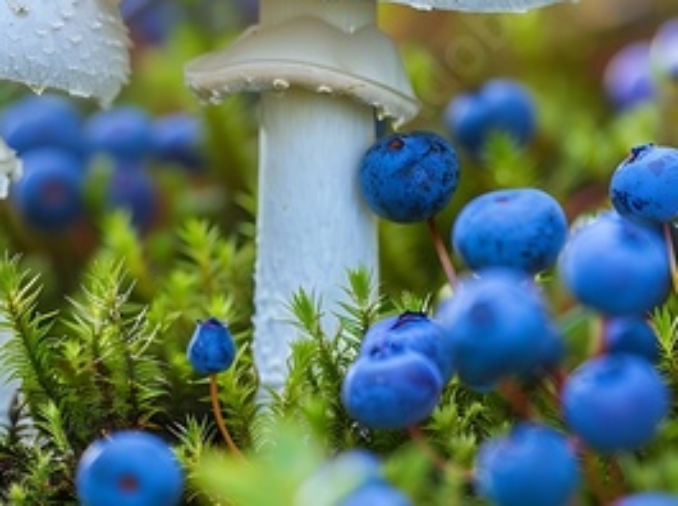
Of the pair the white stem near (x=310, y=195) and the blueberry near (x=510, y=231), the one farther out is the white stem.
Taking depth into account, the blueberry near (x=510, y=231) and the point at (x=625, y=190) are 24 mm apart.
The distance between the lens and the point at (x=277, y=195) is 242 mm.
The distance separating the white stem near (x=310, y=195) and the point at (x=500, y=254) is roughly 43 mm.
